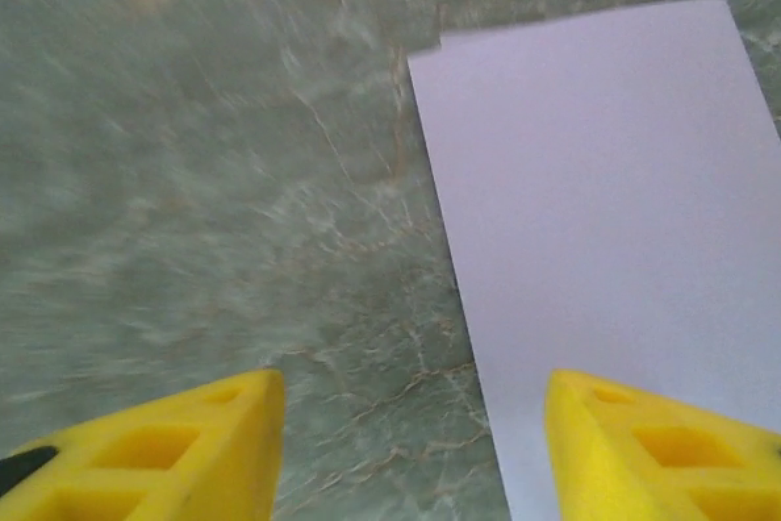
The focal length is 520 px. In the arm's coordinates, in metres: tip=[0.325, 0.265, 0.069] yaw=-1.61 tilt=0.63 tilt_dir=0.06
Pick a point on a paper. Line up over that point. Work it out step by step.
Paper: at (634, 244)
Where the gripper would land: (429, 358)
Error right in the picture: about 0.060 m
Error up in the picture: about 0.032 m
Picture right, in the arm's axes = (cos(yaw), sin(yaw)) = (cos(-1.61), sin(-1.61)) = (-0.039, -0.999)
Picture up, in the arm's axes = (-sin(yaw), cos(yaw)) = (0.999, -0.039)
Move = error right * picture right + error up * picture up = 0.060 * (-0.039, -0.999) + 0.032 * (0.999, -0.039) = (0.030, -0.061) m
Goal = tip + move = (0.325, 0.265) + (0.030, -0.061) = (0.355, 0.204) m
Length of the move = sqrt(0.030^2 + (-0.061)^2) = 0.068 m
Lined up before the move (within 0.02 m)? 0.068 >= 0.02, so no
